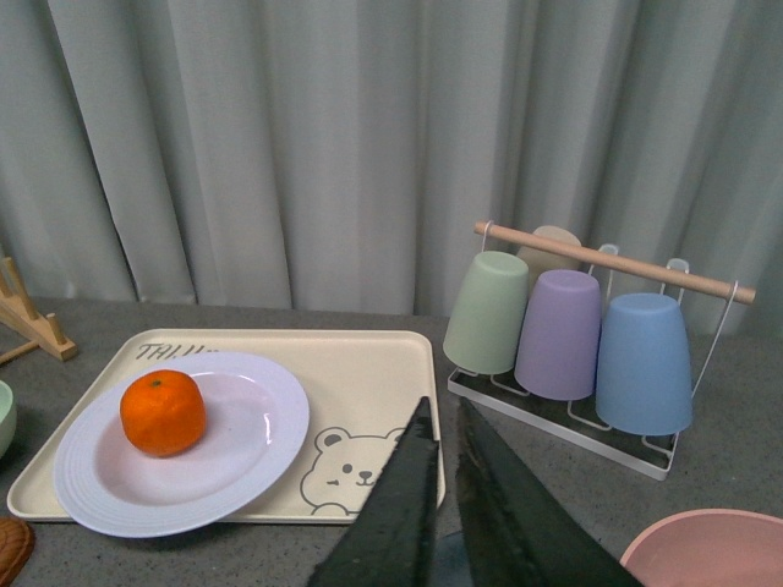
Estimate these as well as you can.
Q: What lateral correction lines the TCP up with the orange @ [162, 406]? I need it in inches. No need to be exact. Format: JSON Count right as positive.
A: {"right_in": -8}
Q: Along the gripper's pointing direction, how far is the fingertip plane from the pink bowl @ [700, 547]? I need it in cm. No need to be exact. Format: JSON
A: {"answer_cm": 11}
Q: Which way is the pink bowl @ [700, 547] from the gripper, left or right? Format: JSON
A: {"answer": "right"}
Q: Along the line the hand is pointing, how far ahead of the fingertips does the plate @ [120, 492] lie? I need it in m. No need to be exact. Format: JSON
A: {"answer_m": 0.19}
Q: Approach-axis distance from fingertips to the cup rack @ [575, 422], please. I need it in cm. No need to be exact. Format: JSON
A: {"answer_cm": 29}
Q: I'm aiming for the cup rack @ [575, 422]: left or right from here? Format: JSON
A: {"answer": "right"}
